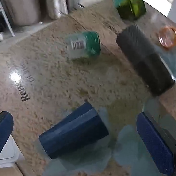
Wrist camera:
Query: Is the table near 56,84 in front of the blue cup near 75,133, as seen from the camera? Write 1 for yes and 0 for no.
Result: 0
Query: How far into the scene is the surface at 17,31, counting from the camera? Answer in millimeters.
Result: 1384 millimeters from the camera.
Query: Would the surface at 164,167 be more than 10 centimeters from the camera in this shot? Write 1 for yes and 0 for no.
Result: 0
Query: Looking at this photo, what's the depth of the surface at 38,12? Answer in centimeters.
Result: Close to 137.3 centimeters.
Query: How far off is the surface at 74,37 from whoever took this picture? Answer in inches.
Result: That's 13.1 inches.
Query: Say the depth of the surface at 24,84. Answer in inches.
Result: The camera is 13.6 inches from the surface at 24,84.
